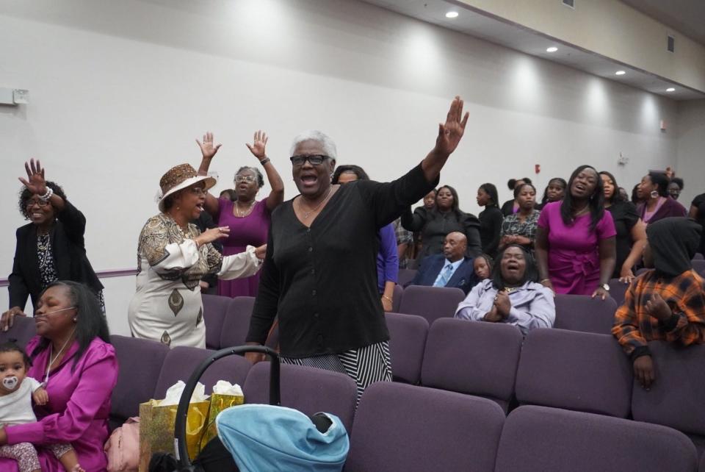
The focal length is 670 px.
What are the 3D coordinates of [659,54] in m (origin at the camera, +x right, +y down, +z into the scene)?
(5.62, -3.32, 12.31)

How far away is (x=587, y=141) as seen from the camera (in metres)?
12.4

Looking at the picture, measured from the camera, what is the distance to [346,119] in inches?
313

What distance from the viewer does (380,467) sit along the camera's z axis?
2.01m

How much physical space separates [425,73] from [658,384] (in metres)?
7.01

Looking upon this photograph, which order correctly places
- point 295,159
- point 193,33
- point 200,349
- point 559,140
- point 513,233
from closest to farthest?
1. point 295,159
2. point 200,349
3. point 513,233
4. point 193,33
5. point 559,140

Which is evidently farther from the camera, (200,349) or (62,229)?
(62,229)

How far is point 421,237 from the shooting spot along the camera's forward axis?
615 centimetres

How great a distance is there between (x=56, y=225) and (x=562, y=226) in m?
2.92

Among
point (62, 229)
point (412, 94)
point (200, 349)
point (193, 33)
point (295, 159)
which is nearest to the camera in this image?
point (295, 159)

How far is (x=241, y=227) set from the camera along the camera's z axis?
4.25 meters

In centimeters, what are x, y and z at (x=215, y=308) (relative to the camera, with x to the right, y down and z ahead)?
(-85, 45, 416)

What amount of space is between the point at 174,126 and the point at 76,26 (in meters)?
1.18

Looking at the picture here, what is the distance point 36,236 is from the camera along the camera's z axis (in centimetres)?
372

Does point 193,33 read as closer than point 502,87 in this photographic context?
Yes

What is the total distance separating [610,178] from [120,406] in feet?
12.0

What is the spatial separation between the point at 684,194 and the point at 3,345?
16161 millimetres

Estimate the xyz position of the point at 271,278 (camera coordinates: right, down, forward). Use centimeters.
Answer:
(-30, 16, 253)

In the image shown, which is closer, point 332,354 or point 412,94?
point 332,354

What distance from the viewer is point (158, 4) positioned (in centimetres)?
620

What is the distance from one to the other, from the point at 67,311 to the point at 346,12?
6.09 m

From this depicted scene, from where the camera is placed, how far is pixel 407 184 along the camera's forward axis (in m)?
1.99

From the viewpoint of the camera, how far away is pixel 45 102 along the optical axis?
546cm
